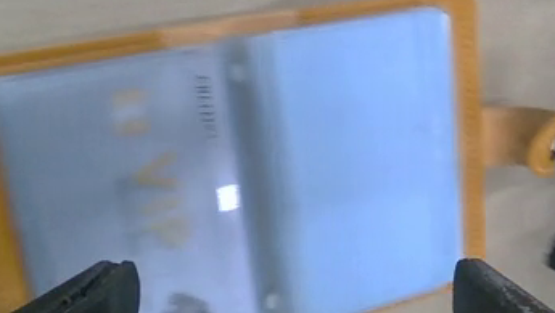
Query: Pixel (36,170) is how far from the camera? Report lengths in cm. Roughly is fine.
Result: about 17 cm
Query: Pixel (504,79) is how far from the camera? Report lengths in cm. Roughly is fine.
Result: about 26 cm
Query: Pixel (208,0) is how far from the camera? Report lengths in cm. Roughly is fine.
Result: about 20 cm
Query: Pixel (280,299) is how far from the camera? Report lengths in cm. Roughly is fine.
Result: about 21 cm
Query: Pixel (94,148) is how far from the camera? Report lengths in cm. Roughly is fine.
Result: about 18 cm
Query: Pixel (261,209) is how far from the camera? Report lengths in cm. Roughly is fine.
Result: about 20 cm
